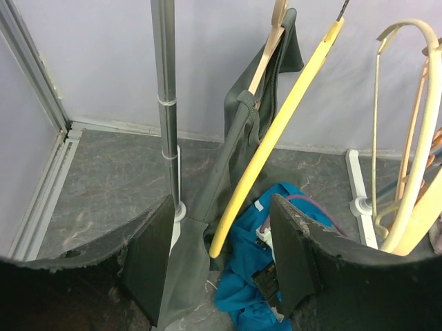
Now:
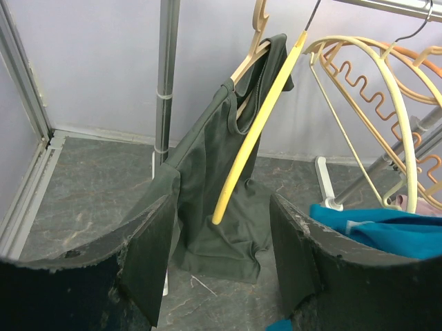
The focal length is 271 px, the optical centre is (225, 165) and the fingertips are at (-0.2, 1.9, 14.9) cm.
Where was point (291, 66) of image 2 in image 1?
[315, 68]
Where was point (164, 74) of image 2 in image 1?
[164, 80]
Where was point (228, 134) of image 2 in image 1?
[248, 146]
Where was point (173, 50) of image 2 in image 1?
[171, 52]
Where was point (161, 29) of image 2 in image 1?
[154, 31]
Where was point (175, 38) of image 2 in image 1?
[173, 38]
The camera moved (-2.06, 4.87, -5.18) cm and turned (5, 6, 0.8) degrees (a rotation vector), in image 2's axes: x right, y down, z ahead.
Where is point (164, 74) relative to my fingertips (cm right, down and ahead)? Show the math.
Match in image 1: (164, 80)
Lens distortion: small
Without the rotation = (164, 80) rotated by (-5, -6, -0.8) degrees = (134, 104)
Disparity in x = 134 − 164 = -30 px
Pixels from centre = 134 − 225 = -91 px
Depth = (focal length × move right − pixels from centre × move ahead) / disparity = (271 × (-2.06) − (-91) × (-5.18)) / (-30) = (-558.26 − 471.38) / (-30) = -1029.64 / (-30) = 34.3 cm
Right of the camera = (x − centre x) × depth / focal length = (164 − 225) × 34.3 / 271 = -7.7 cm
Down from the camera = (y − centre y) × depth / focal length = (74 − 165) × 34.3 / 271 = -11.5 cm
From the fingertips = (right, down, depth) − fingertips = (-7.7, -11.5, 34.3) − (-0.2, 1.9, 14.9) = (-7.5, -13.4, 19.4) cm
Between the fingers? no
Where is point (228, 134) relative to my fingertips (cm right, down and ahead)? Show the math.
Match in image 1: (248, 146)
Lens distortion: small
Without the rotation = (248, 146) rotated by (-5, -6, -0.8) degrees = (219, 170)
Disparity in y = 170 − 134 = 36 px
Pixels from centre = 170 − 165 = 5 px
Depth = (focal length × move down − pixels from centre × move ahead) / disparity = (271 × 4.87 − 5 × (-5.18)) / 36 = (1319.77 − (-25.9)) / 36 = 1345.67 / 36 = 37.4 cm
Right of the camera = (x − centre x) × depth / focal length = (228 − 225) × 37.4 / 271 = 0.4 cm
Down from the camera = (y − centre y) × depth / focal length = (134 − 165) × 37.4 / 271 = -4.3 cm
From the fingertips = (right, down, depth) − fingertips = (0.4, -4.3, 37.4) − (-0.2, 1.9, 14.9) = (0.6, -6.2, 22.5) cm
Between the fingers? no
